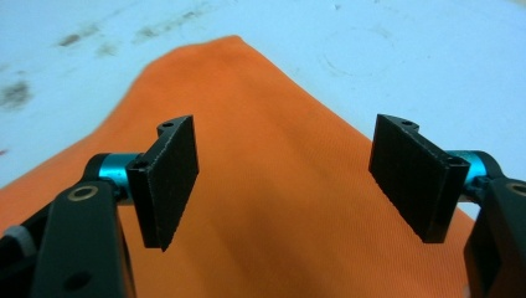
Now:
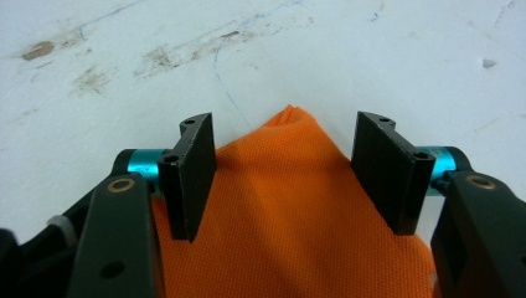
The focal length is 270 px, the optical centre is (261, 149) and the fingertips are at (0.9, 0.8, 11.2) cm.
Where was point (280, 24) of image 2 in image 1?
[218, 5]
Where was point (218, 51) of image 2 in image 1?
[182, 24]
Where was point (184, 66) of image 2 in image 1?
[162, 34]
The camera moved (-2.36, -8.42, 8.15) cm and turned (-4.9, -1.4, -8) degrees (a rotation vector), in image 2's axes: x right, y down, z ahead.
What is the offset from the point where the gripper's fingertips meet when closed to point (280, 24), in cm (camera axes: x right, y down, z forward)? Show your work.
In image 1: (218, 5)
Lens distortion: small
Corrected for the turn = (218, 5) rotated by (4.9, 1.4, 8) degrees = (246, -30)
Disparity in y = -30 - 24 = -54 px
Pixels from centre = -30 - 149 = -179 px
Depth = (focal length * move down - pixels from centre * move ahead) / disparity = (270 * (-8.42) - (-179) * 8.15) / (-54) = (-2273.4 - (-1458.85)) / (-54) = -814.55 / (-54) = 15.1 cm
Right of the camera = (x - centre x) * depth / focal length = (280 - 261) * 15.1 / 270 = 1.1 cm
Down from the camera = (y - centre y) * depth / focal length = (24 - 149) * 15.1 / 270 = -7.0 cm
Offset = (right, down, depth) - fingertips = (1.1, -7.0, 15.1) - (0.9, 0.8, 11.2) = (0.2, -7.8, 3.9) cm
If I closed now, would that point be between the fingertips? no
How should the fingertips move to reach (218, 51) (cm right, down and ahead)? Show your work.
In image 1: (182, 24)
Lens distortion: small
Corrected for the turn = (182, 24) rotated by (4.9, 1.4, 8) degrees = (206, -14)
Disparity in y = -14 - 51 = -65 px
Pixels from centre = -14 - 149 = -163 px
Depth = (focal length * move down - pixels from centre * move ahead) / disparity = (270 * (-8.42) - (-163) * 8.15) / (-65) = (-2273.4 - (-1328.45)) / (-65) = -944.95 / (-65) = 14.5 cm
Right of the camera = (x - centre x) * depth / focal length = (218 - 261) * 14.5 / 270 = -2.3 cm
Down from the camera = (y - centre y) * depth / focal length = (51 - 149) * 14.5 / 270 = -5.3 cm
Offset = (right, down, depth) - fingertips = (-2.3, -5.3, 14.5) - (0.9, 0.8, 11.2) = (-3.2, -6.1, 3.3) cm
If I closed now, would that point be between the fingertips? no
